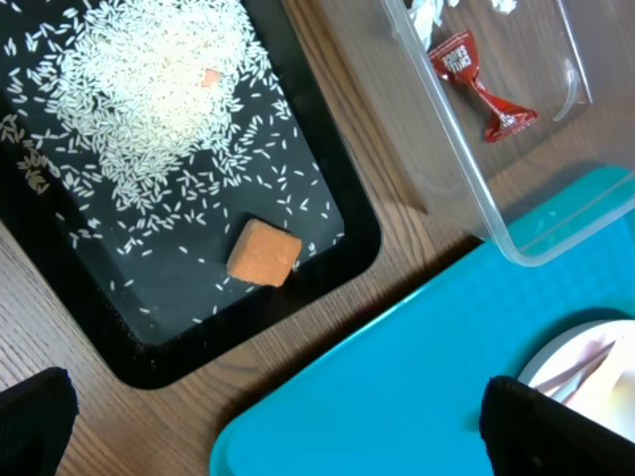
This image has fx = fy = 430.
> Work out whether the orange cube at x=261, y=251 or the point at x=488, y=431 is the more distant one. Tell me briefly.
The orange cube at x=261, y=251, I'd say.
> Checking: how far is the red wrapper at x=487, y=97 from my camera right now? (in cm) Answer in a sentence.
I'd estimate 30.4 centimetres.
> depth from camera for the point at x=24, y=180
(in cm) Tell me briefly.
Approximately 24.1 centimetres.
